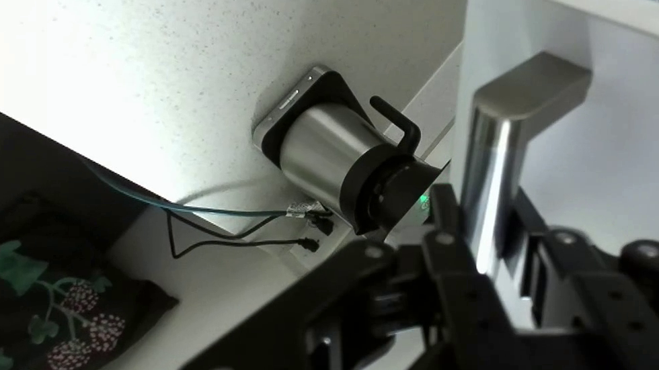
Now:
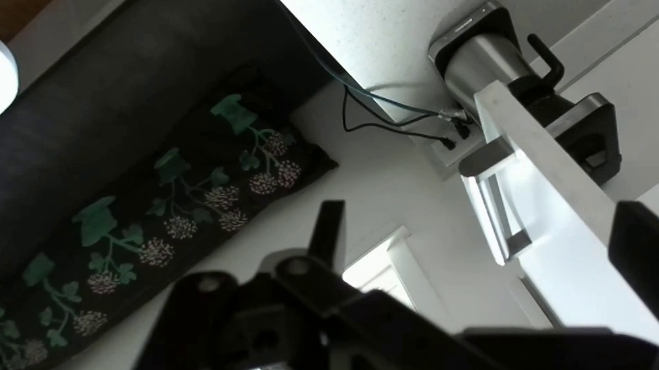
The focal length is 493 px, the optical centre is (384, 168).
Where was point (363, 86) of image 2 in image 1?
[171, 199]
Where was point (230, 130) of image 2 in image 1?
[11, 291]
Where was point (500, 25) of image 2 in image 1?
[335, 93]
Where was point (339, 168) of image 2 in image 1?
[181, 304]
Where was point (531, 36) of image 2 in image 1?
[374, 99]
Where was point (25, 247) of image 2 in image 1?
out of view
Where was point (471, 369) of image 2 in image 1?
on the gripper
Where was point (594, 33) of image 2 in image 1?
[443, 87]
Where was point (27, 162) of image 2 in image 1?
out of view
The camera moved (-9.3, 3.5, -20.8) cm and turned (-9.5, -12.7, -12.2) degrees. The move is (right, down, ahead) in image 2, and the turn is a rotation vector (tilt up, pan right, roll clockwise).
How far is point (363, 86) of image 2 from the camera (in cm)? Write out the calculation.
Same point in image 1: (171, 199)
Lens distortion: small
Corrected for the turn = (171, 199) rotated by (9.5, 12.7, 12.2) degrees = (296, 86)
Disparity in x = 296 − 363 = -67 px
Pixels from centre = 296 − 384 = -88 px
Depth = (focal length × move right − pixels from centre × move ahead) ÷ disparity = (493 × (-9.3) − (-88) × (-20.8)) ÷ (-67) = (-4584.9 − 1830.4) ÷ (-67) = -6415.3 ÷ (-67) = 95.8 cm
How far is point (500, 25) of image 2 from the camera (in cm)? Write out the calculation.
Same point in image 1: (335, 93)
Lens distortion: small
Corrected for the turn = (335, 93) rotated by (9.5, 12.7, 12.2) degrees = (471, 9)
Disparity in x = 471 − 500 = -29 px
Pixels from centre = 471 − 384 = 87 px
Depth = (focal length × move right − pixels from centre × move ahead) ÷ disparity = (493 × (-9.3) − 87 × (-20.8)) ÷ (-29) = (-4584.9 − (-1809.6)) ÷ (-29) = -2775.3 ÷ (-29) = 95.7 cm
